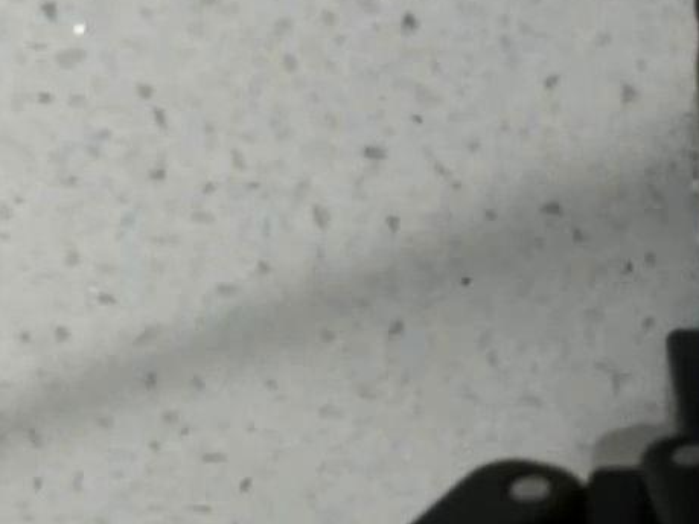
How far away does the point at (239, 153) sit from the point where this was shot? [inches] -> Roughly 7 in.
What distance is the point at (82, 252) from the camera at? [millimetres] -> Roughly 185 mm.
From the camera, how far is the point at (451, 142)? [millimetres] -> Roughly 167 mm.
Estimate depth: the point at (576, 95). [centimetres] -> Roughly 16 cm.
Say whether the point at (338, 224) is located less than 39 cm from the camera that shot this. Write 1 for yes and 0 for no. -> 1
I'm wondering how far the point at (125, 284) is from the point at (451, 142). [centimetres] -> Roughly 6 cm.
